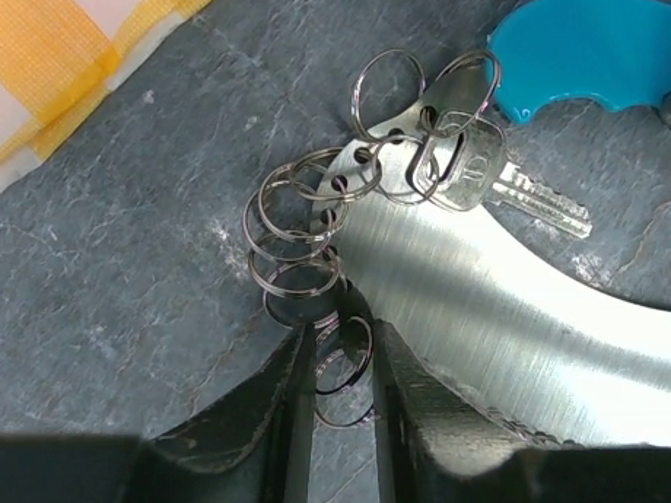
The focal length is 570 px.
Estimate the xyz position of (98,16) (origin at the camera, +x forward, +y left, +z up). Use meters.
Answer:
(0.134, 0.055, 0.054)

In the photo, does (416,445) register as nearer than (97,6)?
Yes

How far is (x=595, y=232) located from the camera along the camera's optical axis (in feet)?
0.504

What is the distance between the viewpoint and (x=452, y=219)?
0.151 meters

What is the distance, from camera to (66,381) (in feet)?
0.525

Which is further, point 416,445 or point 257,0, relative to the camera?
point 257,0

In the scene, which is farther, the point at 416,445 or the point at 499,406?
the point at 499,406

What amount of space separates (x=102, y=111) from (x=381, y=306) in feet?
0.287

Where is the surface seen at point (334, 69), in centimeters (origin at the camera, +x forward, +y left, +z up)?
(14.3, 0.0, 4.5)

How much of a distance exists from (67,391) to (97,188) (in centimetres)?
5.8

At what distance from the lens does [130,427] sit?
0.537ft

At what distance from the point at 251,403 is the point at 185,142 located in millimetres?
79

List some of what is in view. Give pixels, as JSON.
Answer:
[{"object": "ring", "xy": [353, 331]}]

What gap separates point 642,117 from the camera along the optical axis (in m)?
0.147

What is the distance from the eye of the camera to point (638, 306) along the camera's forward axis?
0.158 meters

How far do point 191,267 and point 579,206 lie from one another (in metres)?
0.105

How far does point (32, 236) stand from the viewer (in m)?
0.151

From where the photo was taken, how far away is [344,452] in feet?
0.547
